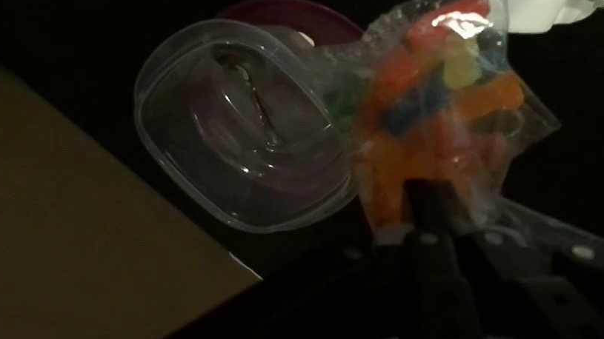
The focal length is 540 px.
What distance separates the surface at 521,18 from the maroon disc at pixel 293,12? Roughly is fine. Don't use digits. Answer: sixteen centimetres
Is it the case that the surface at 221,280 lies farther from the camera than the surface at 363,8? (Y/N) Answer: Y
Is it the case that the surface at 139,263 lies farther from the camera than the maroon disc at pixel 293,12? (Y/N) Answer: Y
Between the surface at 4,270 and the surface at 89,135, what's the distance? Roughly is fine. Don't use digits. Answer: sixteen centimetres
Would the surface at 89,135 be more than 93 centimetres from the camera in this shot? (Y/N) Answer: N
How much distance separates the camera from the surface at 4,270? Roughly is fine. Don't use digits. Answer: forty-six centimetres
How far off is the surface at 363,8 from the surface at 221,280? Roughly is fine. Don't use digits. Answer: thirty-four centimetres
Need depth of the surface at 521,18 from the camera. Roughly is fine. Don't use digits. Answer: thirty-five centimetres
